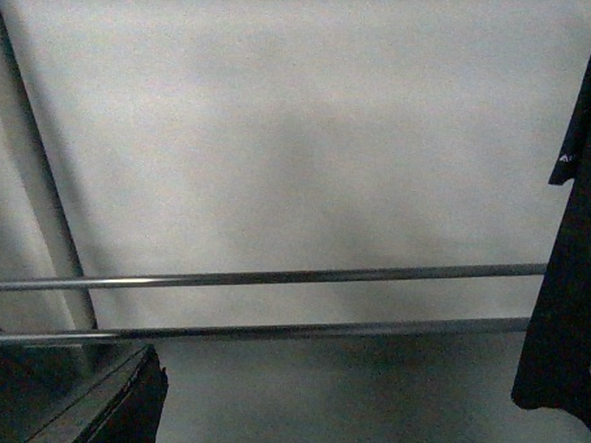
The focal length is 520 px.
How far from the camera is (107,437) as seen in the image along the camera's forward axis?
0.079 m

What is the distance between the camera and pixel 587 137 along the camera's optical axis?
648mm

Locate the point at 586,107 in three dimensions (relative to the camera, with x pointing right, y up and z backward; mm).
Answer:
(366, 143, -636)

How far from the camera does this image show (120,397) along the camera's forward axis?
0.082 metres

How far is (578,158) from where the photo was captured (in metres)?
0.668

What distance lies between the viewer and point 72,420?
3.06 inches

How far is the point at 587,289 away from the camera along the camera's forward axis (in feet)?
2.373

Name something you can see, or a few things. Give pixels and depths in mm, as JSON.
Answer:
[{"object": "upright post", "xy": [3, 124], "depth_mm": 1262}]

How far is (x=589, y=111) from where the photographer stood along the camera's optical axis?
0.638 metres

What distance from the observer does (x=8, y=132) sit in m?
1.282
